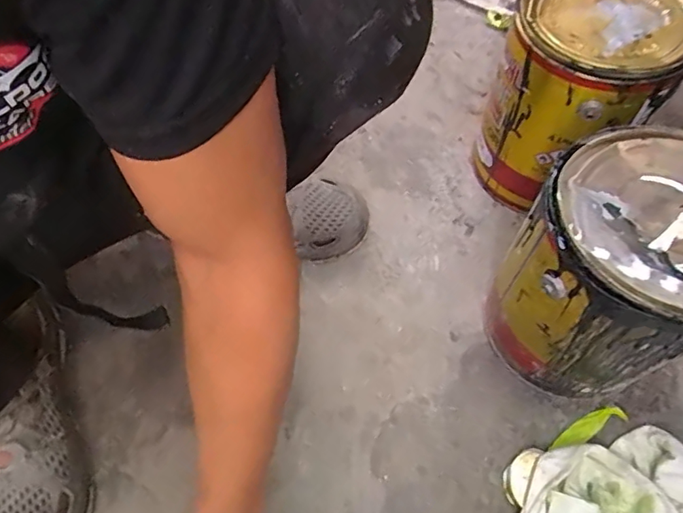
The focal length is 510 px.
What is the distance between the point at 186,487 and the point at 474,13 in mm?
725

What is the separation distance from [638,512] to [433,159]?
411 millimetres

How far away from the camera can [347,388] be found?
0.503m

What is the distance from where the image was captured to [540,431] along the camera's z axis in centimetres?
47.4

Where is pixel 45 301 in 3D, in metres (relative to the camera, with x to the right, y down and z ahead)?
(-0.314, 0.047, 0.531)

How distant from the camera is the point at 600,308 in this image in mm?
335

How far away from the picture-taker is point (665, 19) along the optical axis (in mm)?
435

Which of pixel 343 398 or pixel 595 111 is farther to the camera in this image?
pixel 343 398

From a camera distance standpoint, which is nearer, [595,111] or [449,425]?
[595,111]

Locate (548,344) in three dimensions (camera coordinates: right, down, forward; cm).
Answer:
(16.9, 7.2, 41.9)

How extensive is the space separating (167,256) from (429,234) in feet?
0.998

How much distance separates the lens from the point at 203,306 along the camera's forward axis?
28.2cm

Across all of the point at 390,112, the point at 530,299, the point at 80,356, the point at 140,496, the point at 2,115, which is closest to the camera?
the point at 2,115

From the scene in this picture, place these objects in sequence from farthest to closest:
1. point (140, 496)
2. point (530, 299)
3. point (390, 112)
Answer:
point (390, 112), point (140, 496), point (530, 299)

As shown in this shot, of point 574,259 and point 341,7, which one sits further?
point 574,259

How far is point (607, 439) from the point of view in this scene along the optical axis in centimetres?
47.0

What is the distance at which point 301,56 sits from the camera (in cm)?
22.0

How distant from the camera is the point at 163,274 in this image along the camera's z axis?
0.583 meters

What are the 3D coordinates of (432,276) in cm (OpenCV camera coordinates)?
(9.8, 2.2, 55.5)

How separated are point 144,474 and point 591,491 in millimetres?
405

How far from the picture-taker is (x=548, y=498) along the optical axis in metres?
0.427

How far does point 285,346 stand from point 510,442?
28.8 centimetres

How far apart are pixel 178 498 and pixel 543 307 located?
1.204ft
